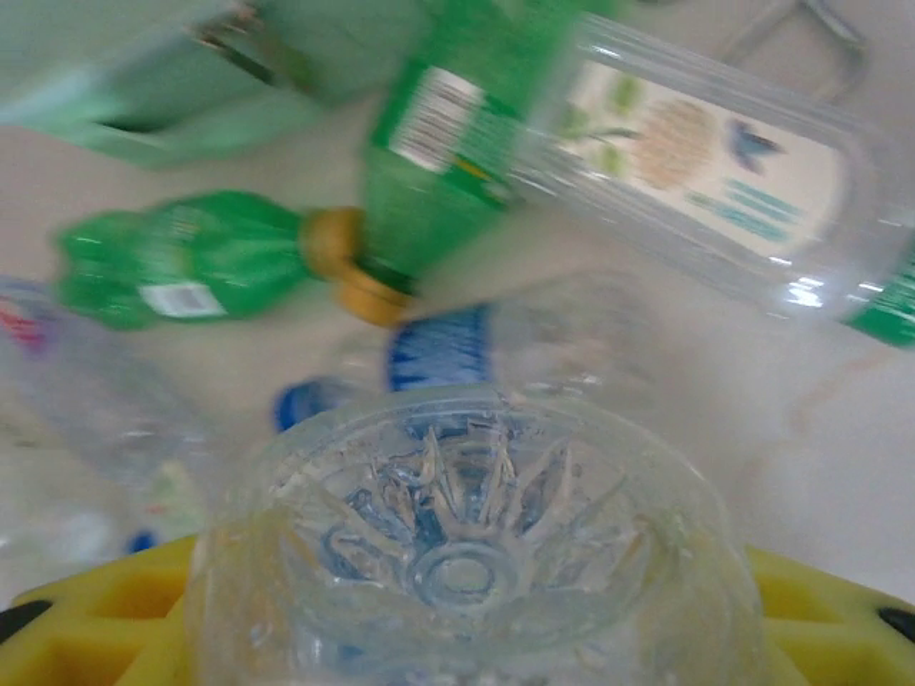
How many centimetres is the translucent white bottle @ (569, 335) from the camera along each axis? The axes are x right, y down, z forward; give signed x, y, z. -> (3.7, -0.3, 18.1)
